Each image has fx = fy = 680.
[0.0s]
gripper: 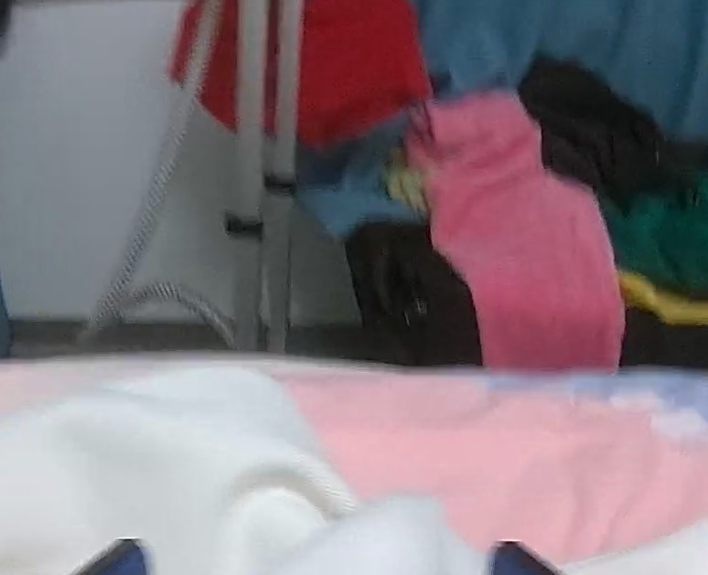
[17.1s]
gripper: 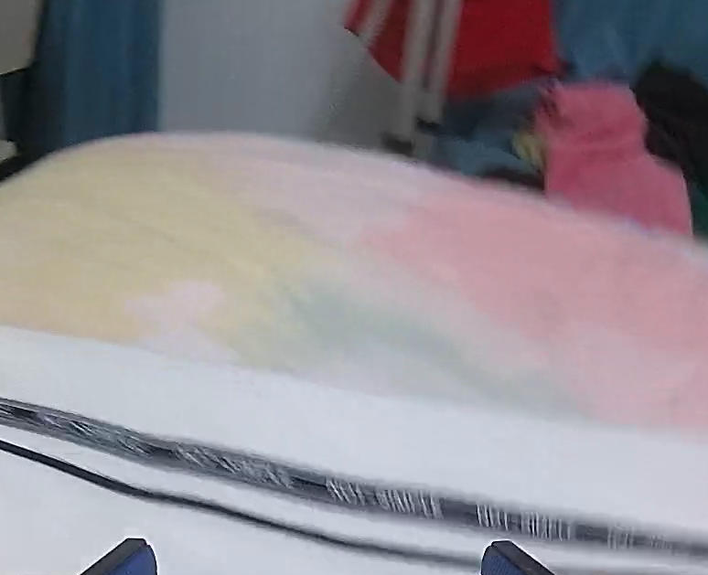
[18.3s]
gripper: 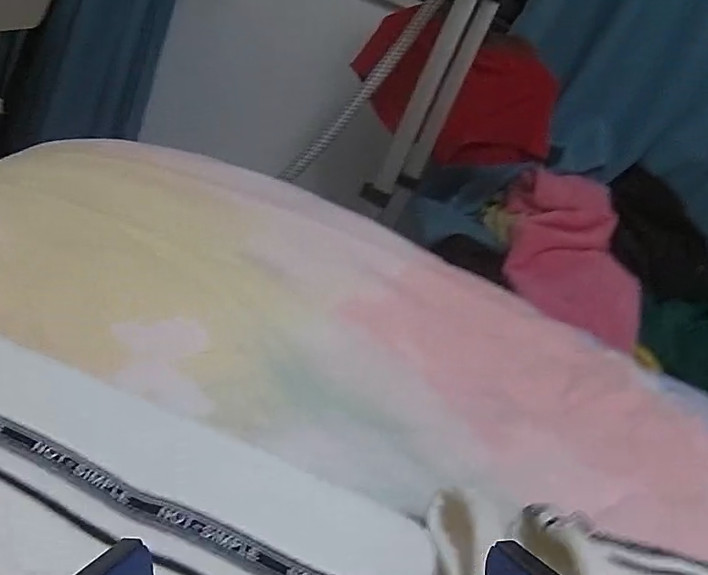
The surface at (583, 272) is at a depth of 1.3 metres.
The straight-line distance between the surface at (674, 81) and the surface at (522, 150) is 0.5 metres.
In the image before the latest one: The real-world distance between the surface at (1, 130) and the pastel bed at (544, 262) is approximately 1.6 metres.
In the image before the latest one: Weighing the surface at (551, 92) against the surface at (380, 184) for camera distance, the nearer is the surface at (380, 184).
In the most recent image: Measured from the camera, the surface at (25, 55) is 1.3 metres away.
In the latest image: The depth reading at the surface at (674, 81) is 1.5 metres.
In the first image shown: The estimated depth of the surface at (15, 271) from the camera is 1.6 metres.
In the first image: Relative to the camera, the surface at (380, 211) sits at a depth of 1.2 metres.
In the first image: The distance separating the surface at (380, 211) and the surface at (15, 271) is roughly 1.0 metres.
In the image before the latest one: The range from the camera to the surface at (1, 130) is 1.6 metres.
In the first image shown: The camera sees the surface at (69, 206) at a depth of 1.5 metres.
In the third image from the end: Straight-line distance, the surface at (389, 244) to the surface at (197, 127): 0.6 metres.
